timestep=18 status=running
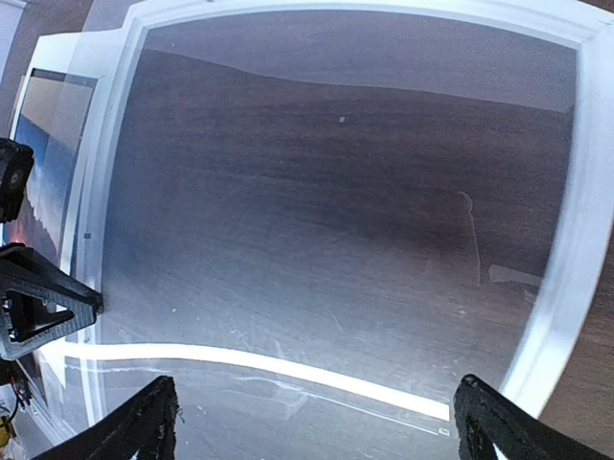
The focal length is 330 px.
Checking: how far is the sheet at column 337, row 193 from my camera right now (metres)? Roughly 0.158 m
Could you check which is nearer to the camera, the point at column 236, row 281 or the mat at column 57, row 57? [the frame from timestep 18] The point at column 236, row 281
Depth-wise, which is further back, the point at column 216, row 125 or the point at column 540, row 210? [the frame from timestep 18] The point at column 216, row 125
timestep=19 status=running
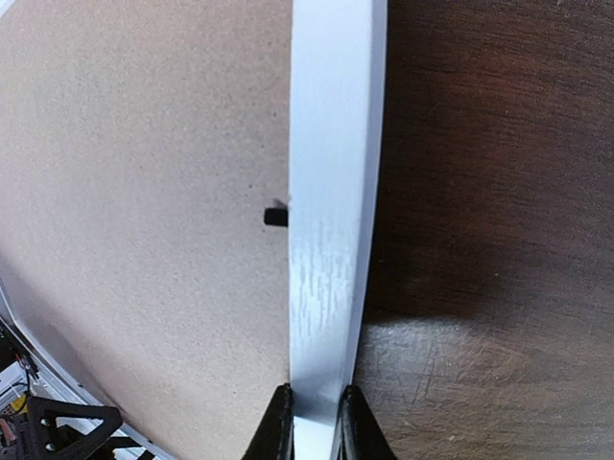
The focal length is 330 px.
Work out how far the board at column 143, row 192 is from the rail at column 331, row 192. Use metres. Roughly 0.095 m
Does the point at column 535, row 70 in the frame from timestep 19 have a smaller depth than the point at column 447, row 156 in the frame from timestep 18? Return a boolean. True
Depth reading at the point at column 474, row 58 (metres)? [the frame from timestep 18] Roughly 0.129 m
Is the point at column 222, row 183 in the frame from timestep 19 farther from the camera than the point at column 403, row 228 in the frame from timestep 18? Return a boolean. False
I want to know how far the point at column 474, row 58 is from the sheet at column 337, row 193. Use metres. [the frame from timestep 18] Roughly 0.097 m
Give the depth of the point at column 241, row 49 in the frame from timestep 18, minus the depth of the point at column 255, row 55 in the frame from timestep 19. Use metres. 0.086 m
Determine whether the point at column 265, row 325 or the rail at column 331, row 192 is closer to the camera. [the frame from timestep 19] The rail at column 331, row 192
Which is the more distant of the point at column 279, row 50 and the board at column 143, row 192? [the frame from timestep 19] The board at column 143, row 192
